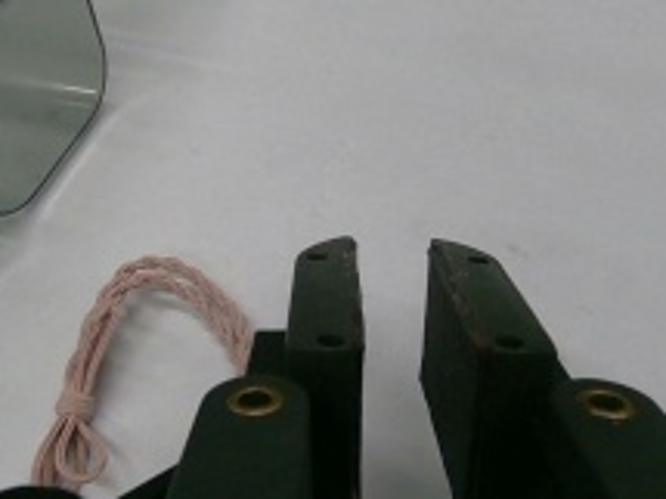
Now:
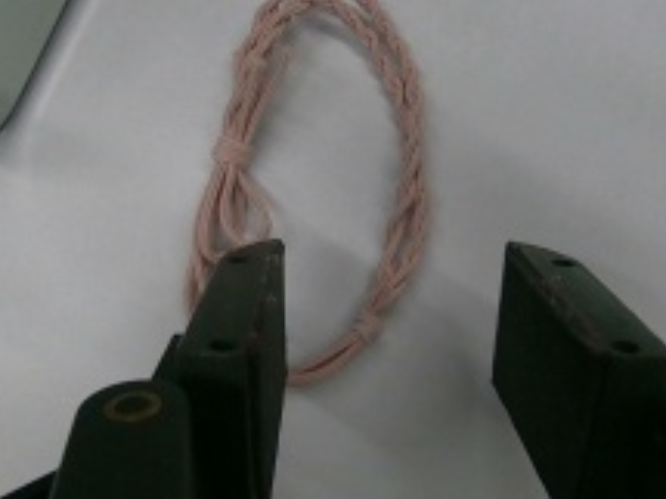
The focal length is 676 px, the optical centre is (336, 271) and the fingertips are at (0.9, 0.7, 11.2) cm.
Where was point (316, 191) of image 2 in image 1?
[157, 433]
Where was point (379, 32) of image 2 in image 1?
[208, 296]
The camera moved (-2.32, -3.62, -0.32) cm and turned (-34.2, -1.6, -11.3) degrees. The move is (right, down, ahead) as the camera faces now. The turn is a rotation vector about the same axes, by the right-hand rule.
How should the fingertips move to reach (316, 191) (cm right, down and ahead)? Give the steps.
Same point in image 1: (157, 433)
Lens distortion: small
Corrected for the turn = (157, 433) rotated by (34.2, 1.6, 11.3) degrees = (181, -22)
Parallax in y = -22 - 191 = -213 px
Pixels from centre = -22 - 271 = -293 px
Depth = (focal length * move down - pixels from centre * move ahead) / parallax = (676 * (-3.62) - (-293) * (-0.32)) / (-213) = (-2447.12 - 93.76) / (-213) = -2540.88 / (-213) = 11.9 cm
Right of the camera = (x - centre x) * depth / focal length = (316 - 336) * 11.9 / 676 = -0.4 cm
Down from the camera = (y - centre y) * depth / focal length = (191 - 271) * 11.9 / 676 = -1.4 cm
From the fingertips = (right, down, depth) - fingertips = (-0.4, -1.4, 11.9) - (0.9, 0.7, 11.2) = (-1.3, -2.1, 0.7) cm
Would closing now pinch that exact spot? maybe
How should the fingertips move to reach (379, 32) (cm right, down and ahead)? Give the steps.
Same point in image 1: (208, 296)
Lens distortion: small
Corrected for the turn = (208, 296) rotated by (34.2, 1.6, 11.3) degrees = (248, -180)
Parallax in y = -180 - 32 = -212 px
Pixels from centre = -180 - 271 = -451 px
Depth = (focal length * move down - pixels from centre * move ahead) / parallax = (676 * (-3.62) - (-451) * (-0.32)) / (-212) = (-2447.12 - 144.32) / (-212) = -2591.44 / (-212) = 12.2 cm
Right of the camera = (x - centre x) * depth / focal length = (379 - 336) * 12.2 / 676 = 0.8 cm
Down from the camera = (y - centre y) * depth / focal length = (32 - 271) * 12.2 / 676 = -4.3 cm
From the fingertips = (right, down, depth) - fingertips = (0.8, -4.3, 12.2) - (0.9, 0.7, 11.2) = (-0.1, -5.0, 1.0) cm
Would closing now pinch that exact spot? no
